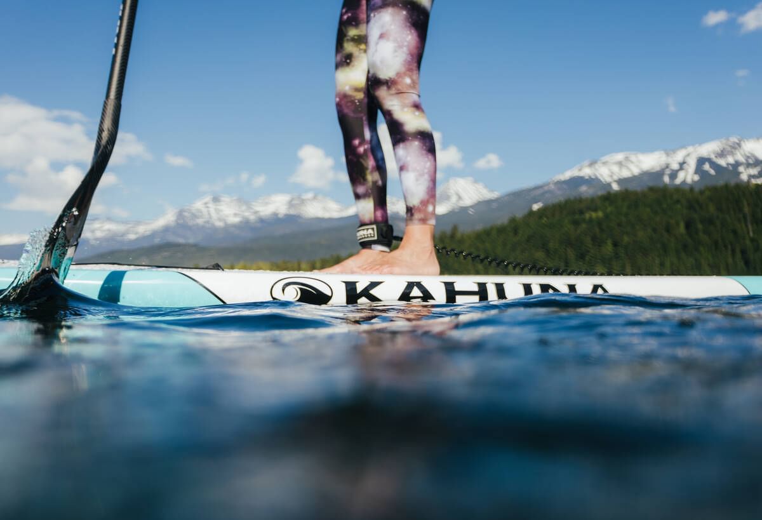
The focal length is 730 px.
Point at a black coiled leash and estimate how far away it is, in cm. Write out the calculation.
Pixel: (513, 263)
Edges: (394, 239), (620, 275)
Size in the image = sqrt((620 - 394)^2 + (275 - 239)^2) = 229 px
Physical size: about 60.0 cm
Depth = focal length * physical size / size in the image = 730 * 60.0 / 229 = 191.3 cm
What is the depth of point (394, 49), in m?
1.612
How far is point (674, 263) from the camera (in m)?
2.879
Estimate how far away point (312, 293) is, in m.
1.390
